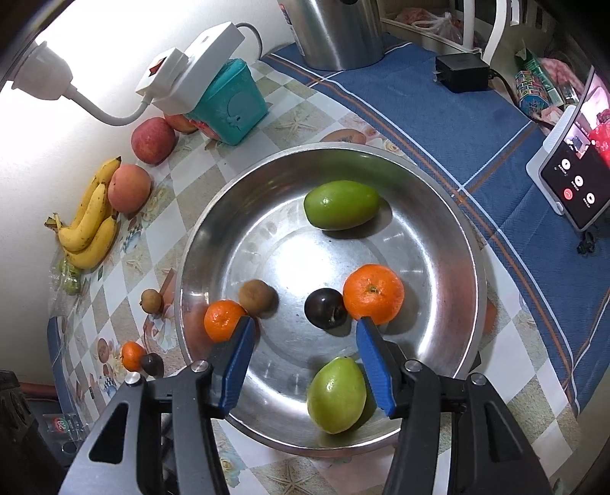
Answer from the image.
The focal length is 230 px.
Okay, and how long is the green fruit @ (337, 205)?
I'd say 54mm.
What's the grasp width for the green fruit @ (337, 205)?
About 35mm.
To grasp the brown fruit @ (257, 298), what opening width is needed?
28mm or so.
Depth estimate for the steel bowl @ (255, 231), please.
Depth: 202mm.
From the green fruit @ (337, 205), how far is the brown fruit @ (257, 298)?
Approximately 89mm.
